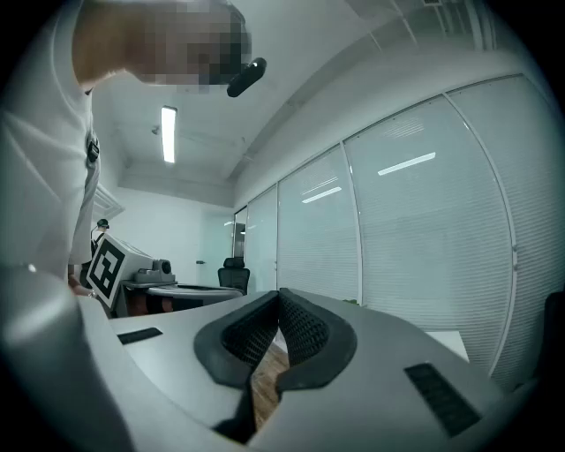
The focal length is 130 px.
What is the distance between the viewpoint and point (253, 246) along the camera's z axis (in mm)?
2328

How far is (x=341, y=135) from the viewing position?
3.902 feet

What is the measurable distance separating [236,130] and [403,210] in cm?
279.5

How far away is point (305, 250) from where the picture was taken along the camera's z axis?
141.0 cm

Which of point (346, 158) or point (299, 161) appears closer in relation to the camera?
point (346, 158)

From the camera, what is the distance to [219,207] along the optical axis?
330.8 cm

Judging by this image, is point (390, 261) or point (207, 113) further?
point (207, 113)

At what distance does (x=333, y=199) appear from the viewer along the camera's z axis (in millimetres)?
1219

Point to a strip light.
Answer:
(168, 132)

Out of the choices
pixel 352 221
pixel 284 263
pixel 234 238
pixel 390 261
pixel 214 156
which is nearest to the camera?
pixel 390 261

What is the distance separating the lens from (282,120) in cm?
208.6

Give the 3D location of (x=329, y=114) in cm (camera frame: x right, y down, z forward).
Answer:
(58.7, -134.6, 132.3)

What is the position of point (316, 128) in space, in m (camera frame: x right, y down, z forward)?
(0.442, -1.222, 1.477)

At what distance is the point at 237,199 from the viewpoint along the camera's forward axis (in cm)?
338.5

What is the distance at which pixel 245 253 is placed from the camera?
2.55 meters

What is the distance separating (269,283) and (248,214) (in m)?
1.49

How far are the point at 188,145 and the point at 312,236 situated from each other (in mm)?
3071

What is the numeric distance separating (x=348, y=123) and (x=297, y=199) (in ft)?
3.42
